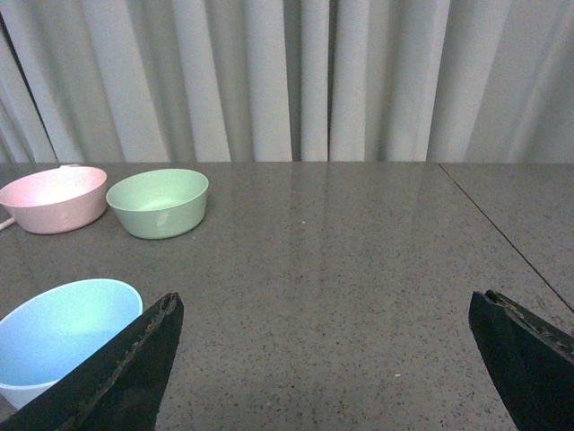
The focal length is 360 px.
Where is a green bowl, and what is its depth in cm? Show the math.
Pixel: (148, 213)
Edges: (108, 203), (205, 203)
Size in the image = 205 − 108 = 97 px
True size ≈ 11.0 cm
Distance from the camera = focal length × true size ÷ size in the image = 360 × 11.0 ÷ 97 = 40.8 cm
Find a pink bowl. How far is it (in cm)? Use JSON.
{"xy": [56, 190], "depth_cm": 48.7}
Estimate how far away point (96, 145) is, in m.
0.66
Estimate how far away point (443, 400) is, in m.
0.24
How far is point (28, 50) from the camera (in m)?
0.54
